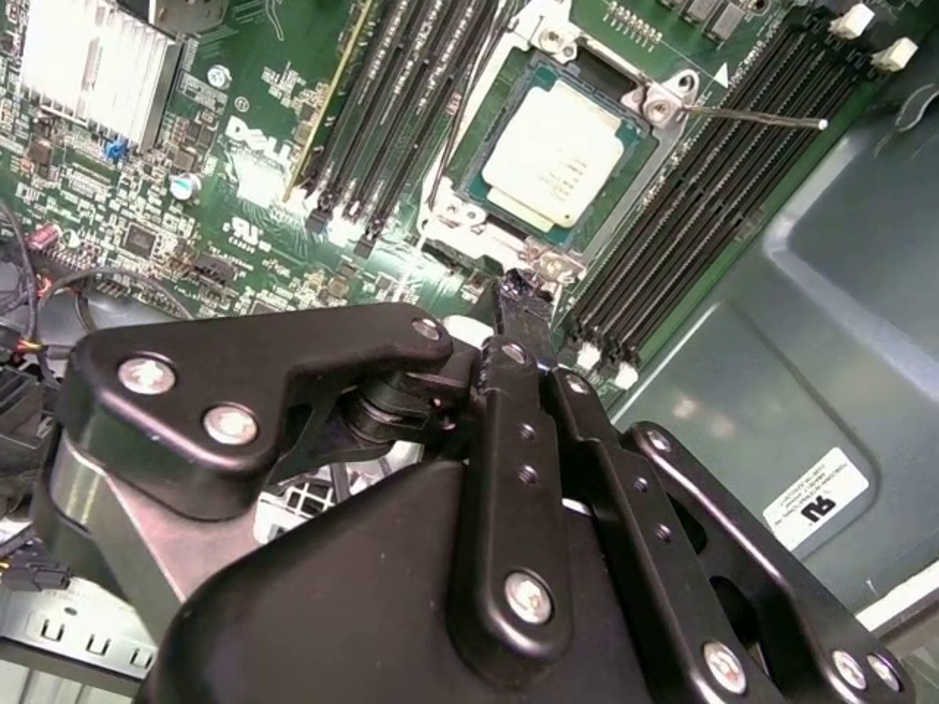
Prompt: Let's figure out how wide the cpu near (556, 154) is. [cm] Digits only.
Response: 4

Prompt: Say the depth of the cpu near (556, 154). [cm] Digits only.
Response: 22

